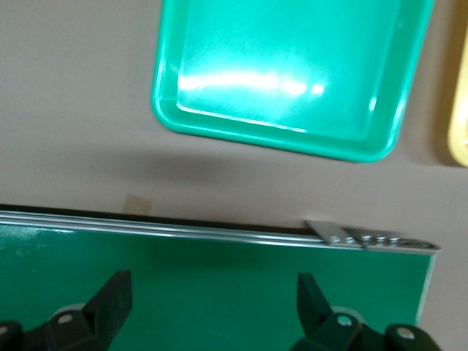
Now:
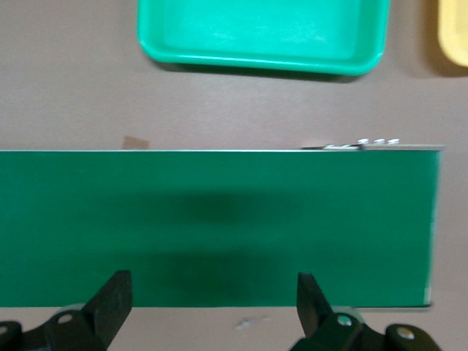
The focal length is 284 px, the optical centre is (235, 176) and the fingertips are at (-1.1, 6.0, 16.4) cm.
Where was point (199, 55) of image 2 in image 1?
[215, 129]
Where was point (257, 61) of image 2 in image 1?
[272, 142]
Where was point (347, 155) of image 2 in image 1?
[350, 252]
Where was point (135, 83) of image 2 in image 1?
[143, 143]
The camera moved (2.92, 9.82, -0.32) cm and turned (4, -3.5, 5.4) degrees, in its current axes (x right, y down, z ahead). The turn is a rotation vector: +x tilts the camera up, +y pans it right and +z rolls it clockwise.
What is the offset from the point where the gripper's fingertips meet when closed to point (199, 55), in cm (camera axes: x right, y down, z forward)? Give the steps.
Match in image 1: (215, 129)
Lens distortion: small
Corrected for the turn = (215, 129) rotated by (-4, 3.5, -5.4) degrees = (229, 150)
Parallax in y = 150 − 55 = 95 px
Pixels from centre = 150 − 176 = -26 px
Depth = (focal length × move down − pixels from centre × move ahead) / parallax = (284 × 9.82 − (-26) × (-0.32)) / 95 = (2788.88 − 8.32) / 95 = 2780.56 / 95 = 29.3 cm
Right of the camera = (x − centre x) × depth / focal length = (199 − 235) × 29.3 / 284 = -3.7 cm
Down from the camera = (y − centre y) × depth / focal length = (55 − 176) × 29.3 / 284 = -12.5 cm
From the fingertips = (right, down, depth) − fingertips = (-3.7, -12.5, 29.3) − (-1.1, 6.0, 16.4) = (-2.6, -18.5, 12.9) cm
Between the fingers? no
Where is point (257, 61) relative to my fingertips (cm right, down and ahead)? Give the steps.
Match in image 1: (272, 142)
Lens distortion: small
Corrected for the turn = (272, 142) rotated by (-4, 3.5, -5.4) degrees = (287, 158)
Parallax in y = 158 − 61 = 97 px
Pixels from centre = 158 − 176 = -18 px
Depth = (focal length × move down − pixels from centre × move ahead) / parallax = (284 × 9.82 − (-18) × (-0.32)) / 97 = (2788.88 − 5.76) / 97 = 2783.12 / 97 = 28.7 cm
Right of the camera ≈ 2.2 cm
Down from the camera ≈ -11.8 cm
From the fingertips = (right, down, depth) − fingertips = (2.2, -11.8, 28.7) − (-1.1, 6.0, 16.4) = (3.3, -17.8, 12.3) cm
Between the fingers? no
